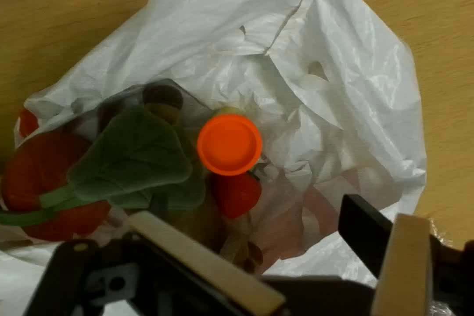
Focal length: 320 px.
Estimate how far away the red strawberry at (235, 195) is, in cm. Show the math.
True size ≈ 4.4 cm
Endpoints: (214, 197), (260, 194)
Apparent size = √((260 − 214)² + (197 − 194)²) = 46 px
Depth = focal length × true size ÷ apparent size = 320 × 4.4 ÷ 46 = 30.6 cm
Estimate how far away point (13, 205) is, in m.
0.230
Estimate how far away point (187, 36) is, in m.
0.220
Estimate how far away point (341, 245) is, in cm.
21.8
